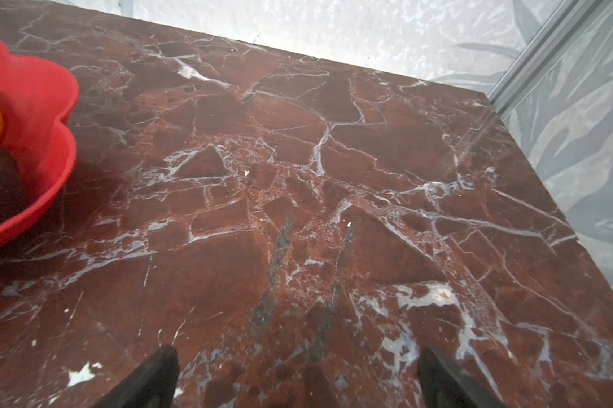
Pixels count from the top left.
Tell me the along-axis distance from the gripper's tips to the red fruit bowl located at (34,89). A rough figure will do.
14 cm
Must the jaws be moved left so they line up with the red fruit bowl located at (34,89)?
yep
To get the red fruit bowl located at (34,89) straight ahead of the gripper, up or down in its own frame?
up
